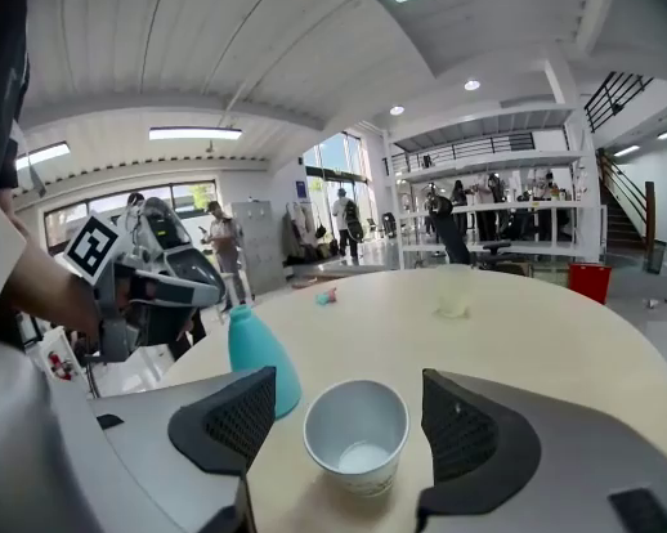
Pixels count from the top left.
Is it the case that the spot at pixel (267, 334) lies farther from the camera than the spot at pixel (318, 204)? Reply YES or NO.
NO.
Give the 3D distance separating the spot at pixel (452, 151) and the spot at pixel (294, 254). I need it in m.
6.65
What's the depth of the spot at pixel (294, 254) in this frame? I need it in m.
4.79
How far back from the lens is the spot at pixel (452, 151)? I need it in m.
5.82
How far back from the spot at pixel (437, 178) is the spot at pixel (352, 124) along the optical axis? I need it in m.
0.65
Looking at this photo, what's the depth of the spot at pixel (216, 254)? I need it in m.
2.59
In three-dimensional space, how far apart are the spot at pixel (216, 254) and the spot at pixel (267, 334)? I need it in m.
2.88
